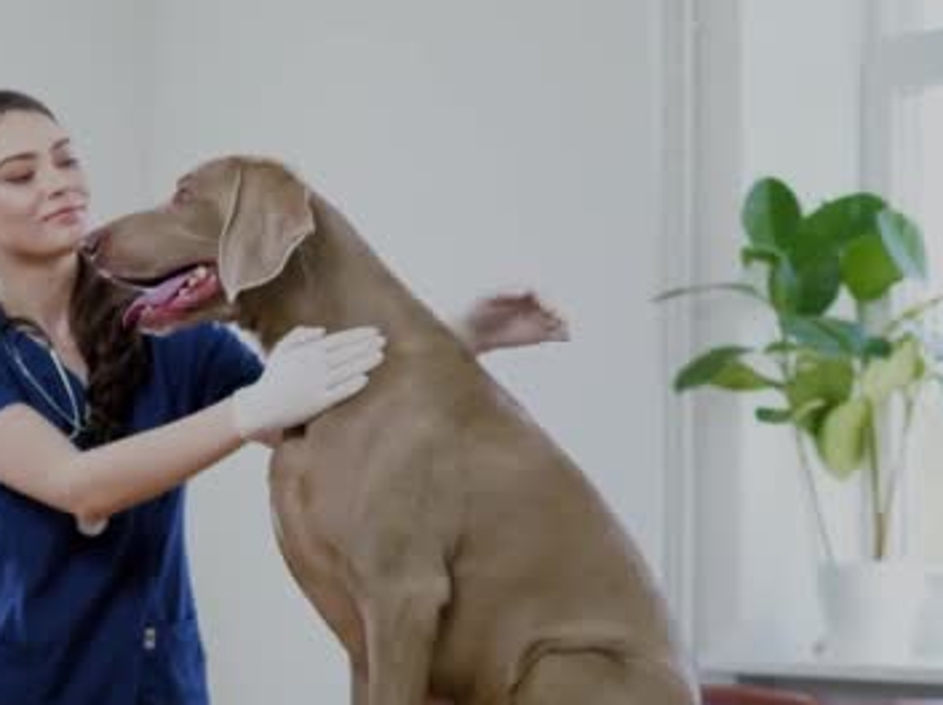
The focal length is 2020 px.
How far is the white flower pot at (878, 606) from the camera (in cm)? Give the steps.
Edges: (818, 590), (926, 590)
Real span ≈ 19.3 cm
Span in pixels = 926 - 818 = 108 px
Distance from the camera = focal length * real span / span in pixels = 2020 * 19.3 / 108 = 361.0 cm
